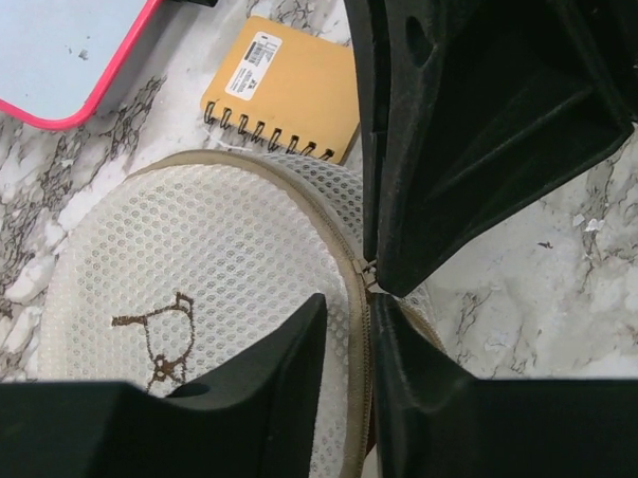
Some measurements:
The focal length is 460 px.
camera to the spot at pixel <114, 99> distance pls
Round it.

0.34 m

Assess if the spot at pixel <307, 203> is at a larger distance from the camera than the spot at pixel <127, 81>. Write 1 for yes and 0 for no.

0

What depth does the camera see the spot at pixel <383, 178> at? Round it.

0.12 m

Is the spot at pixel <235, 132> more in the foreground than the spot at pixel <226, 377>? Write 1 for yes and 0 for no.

0

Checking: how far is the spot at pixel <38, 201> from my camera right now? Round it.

0.34 m

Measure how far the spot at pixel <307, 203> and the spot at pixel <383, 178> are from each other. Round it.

0.05 m

